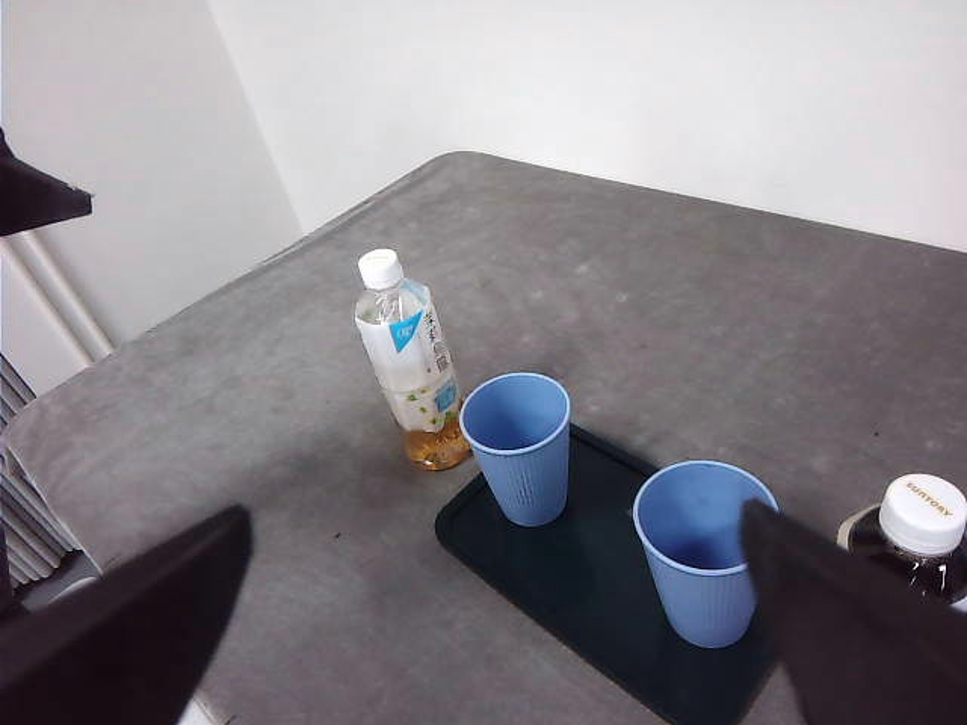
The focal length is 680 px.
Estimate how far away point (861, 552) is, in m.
0.304
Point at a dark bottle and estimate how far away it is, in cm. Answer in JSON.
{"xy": [911, 535], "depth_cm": 27.9}
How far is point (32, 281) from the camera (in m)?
1.176
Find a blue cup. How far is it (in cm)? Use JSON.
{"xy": [686, 512], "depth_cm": 46.1}
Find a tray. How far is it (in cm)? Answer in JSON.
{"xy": [576, 573], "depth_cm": 51.1}
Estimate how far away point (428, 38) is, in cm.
103.6
